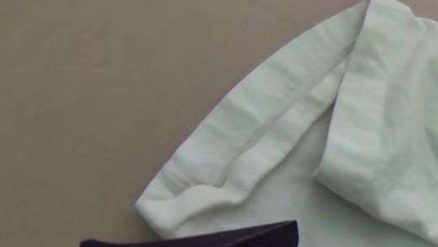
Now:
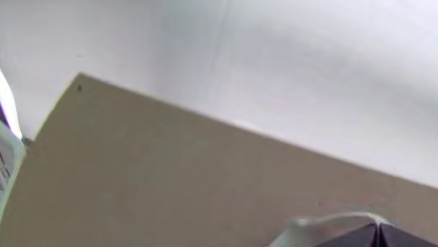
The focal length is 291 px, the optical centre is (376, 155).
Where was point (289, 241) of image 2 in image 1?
[337, 29]
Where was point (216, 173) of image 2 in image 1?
out of view
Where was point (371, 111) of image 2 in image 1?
out of view
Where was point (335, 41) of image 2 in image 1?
out of view
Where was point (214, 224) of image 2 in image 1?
out of view
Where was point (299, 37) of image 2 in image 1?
out of view
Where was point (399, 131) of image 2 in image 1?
out of view
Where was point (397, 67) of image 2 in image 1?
out of view
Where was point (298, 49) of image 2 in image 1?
out of view
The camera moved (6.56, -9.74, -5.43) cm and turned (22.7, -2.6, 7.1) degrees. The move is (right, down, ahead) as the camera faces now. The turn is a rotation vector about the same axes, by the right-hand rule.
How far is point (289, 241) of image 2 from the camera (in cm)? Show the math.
Same point in image 1: (337, 29)
Lens distortion: too large to triangulate
Depth by eye ≈ 29.1 cm
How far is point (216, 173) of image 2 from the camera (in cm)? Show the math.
Same point in image 1: out of view, so can't triangulate
Depth by eye ≈ 28.8 cm
